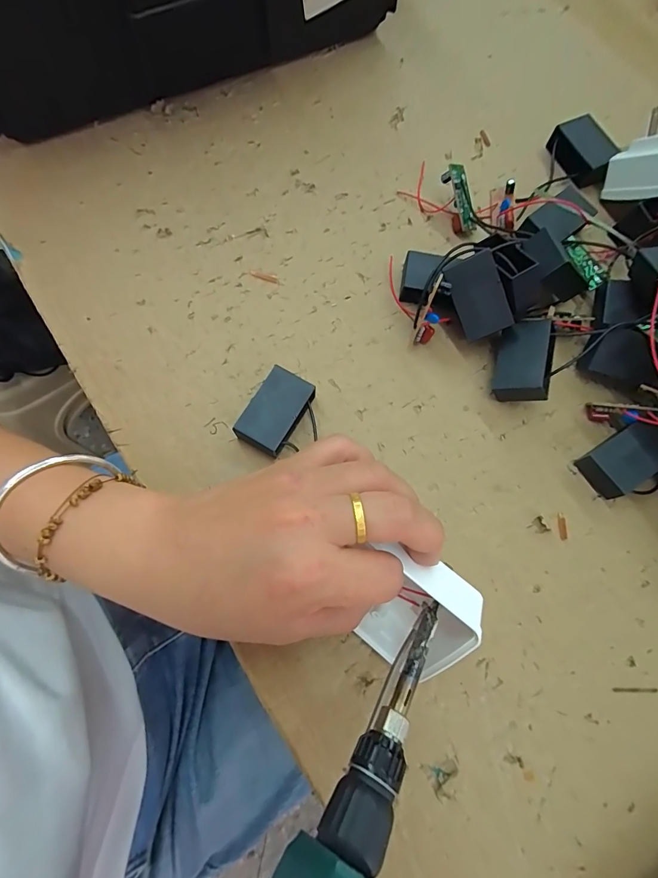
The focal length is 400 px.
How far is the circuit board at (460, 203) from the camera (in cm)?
28.1
